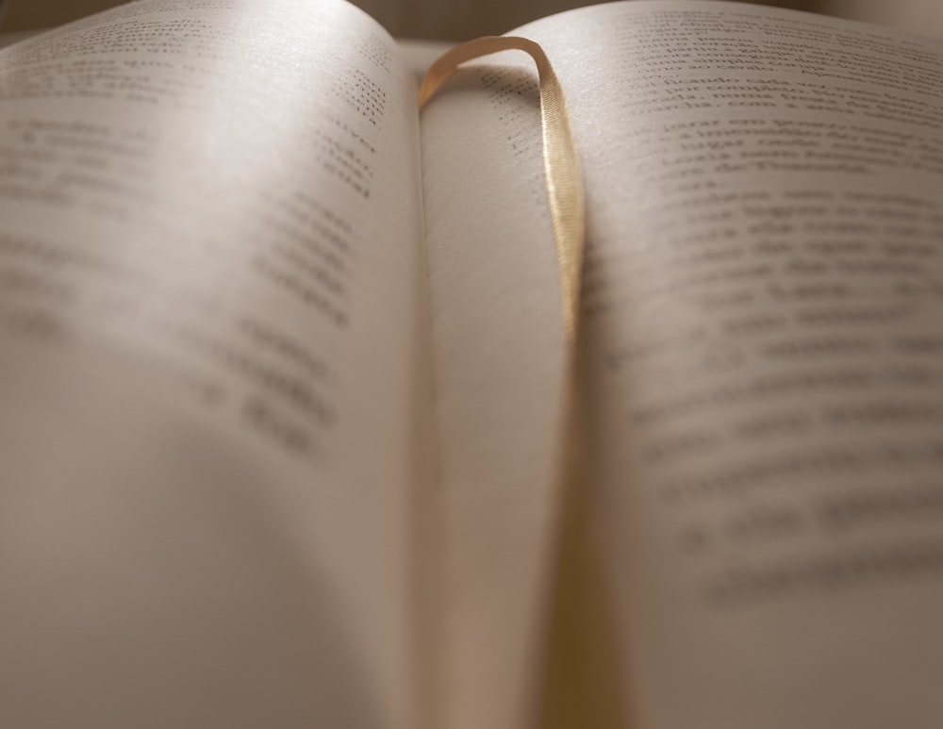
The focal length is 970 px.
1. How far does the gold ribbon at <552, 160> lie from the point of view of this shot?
15 cm
